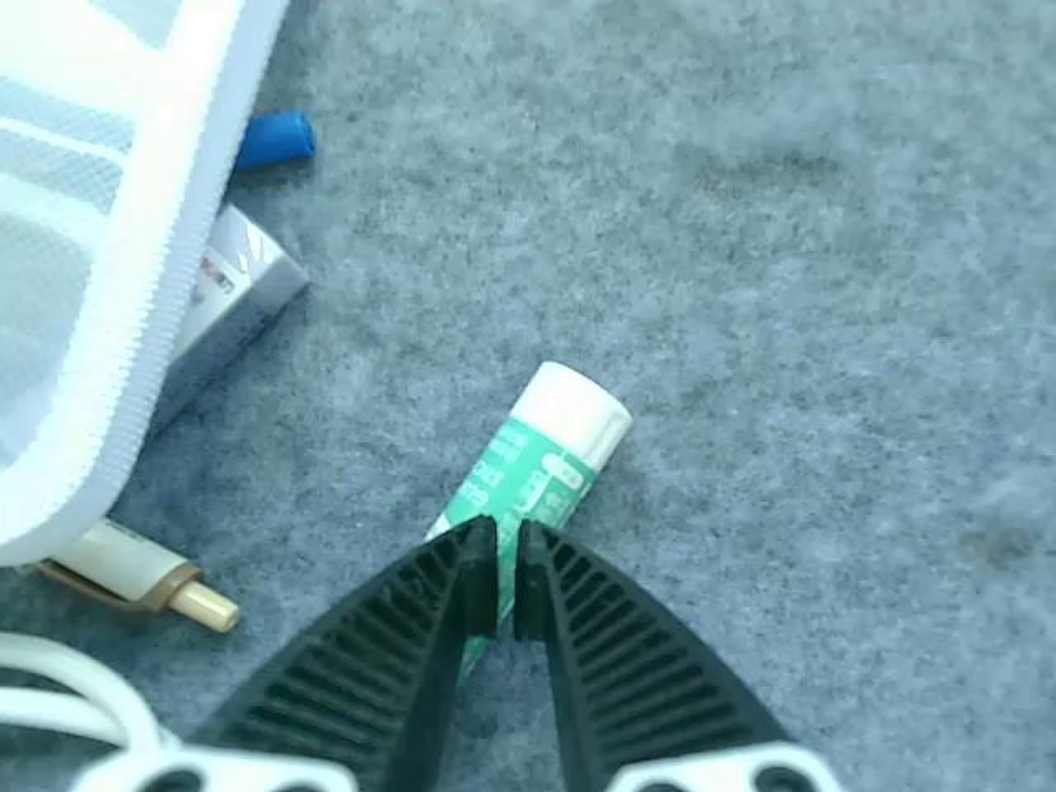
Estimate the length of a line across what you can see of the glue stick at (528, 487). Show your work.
Physical span ≈ 1.9 cm
Endpoints: (481, 456), (570, 515)
Span in pixels = √((570 − 481)² + (515 − 456)²) = 107 px
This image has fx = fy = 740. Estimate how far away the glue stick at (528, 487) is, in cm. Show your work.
Depth = focal length × physical span / span in pixels = 740 × 1.9 / 107 = 13.1 cm
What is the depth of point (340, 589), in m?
0.142
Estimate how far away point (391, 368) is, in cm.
14.9
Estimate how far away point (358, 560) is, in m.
0.142
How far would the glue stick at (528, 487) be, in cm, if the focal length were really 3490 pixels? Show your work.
Depth = focal length × physical span / span in pixels = 3490 × 1.9 / 107 = 62.0 cm
